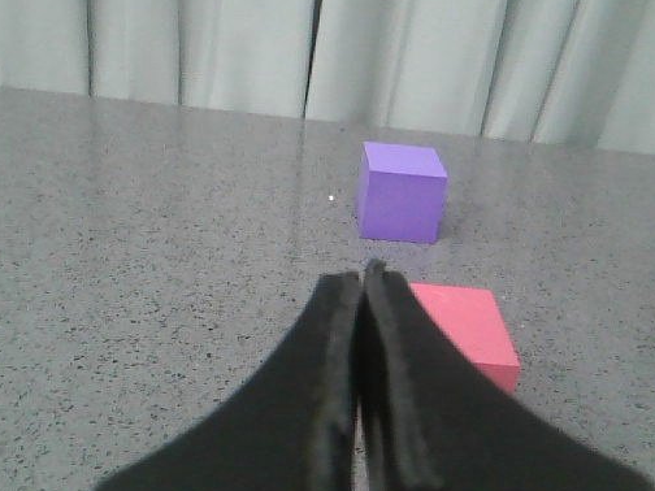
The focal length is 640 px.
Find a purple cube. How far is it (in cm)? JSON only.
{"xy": [400, 192], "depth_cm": 49.3}
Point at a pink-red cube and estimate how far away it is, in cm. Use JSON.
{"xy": [469, 330], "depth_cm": 31.9}
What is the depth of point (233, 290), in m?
0.421
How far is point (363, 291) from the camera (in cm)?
10.5
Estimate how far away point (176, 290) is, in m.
0.412
